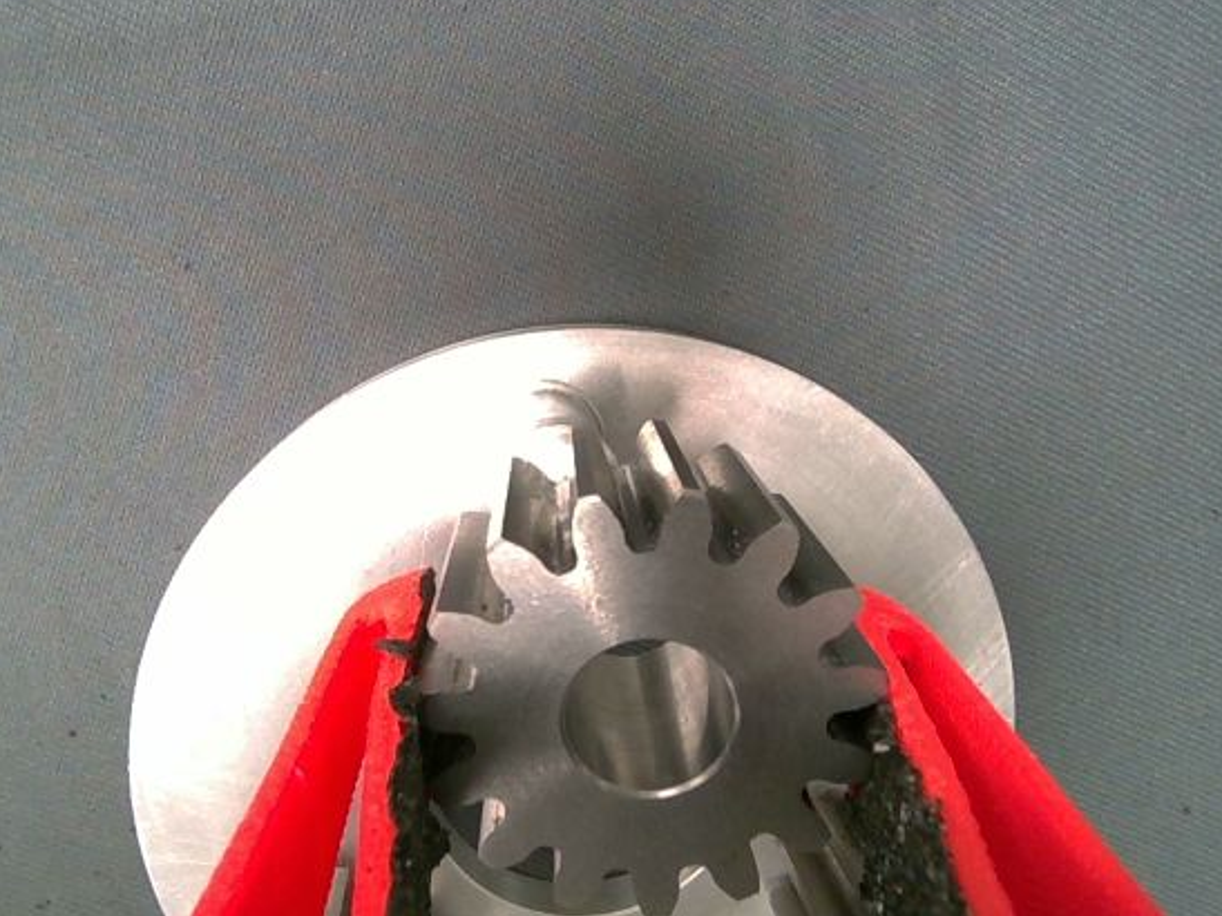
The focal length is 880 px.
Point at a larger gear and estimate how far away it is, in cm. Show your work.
Position in the image: (700, 727)
Opposite edges: (431, 638), (876, 700)
Apparent span = √((876 - 431)² + (700 - 638)²) = 449 px
True span ≈ 3.9 cm
Distance from the camera = focal length × true span / apparent span = 880 × 3.9 / 449 = 7.6 cm
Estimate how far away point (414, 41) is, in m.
0.125
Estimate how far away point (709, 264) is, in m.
0.134
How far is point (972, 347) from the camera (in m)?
0.140
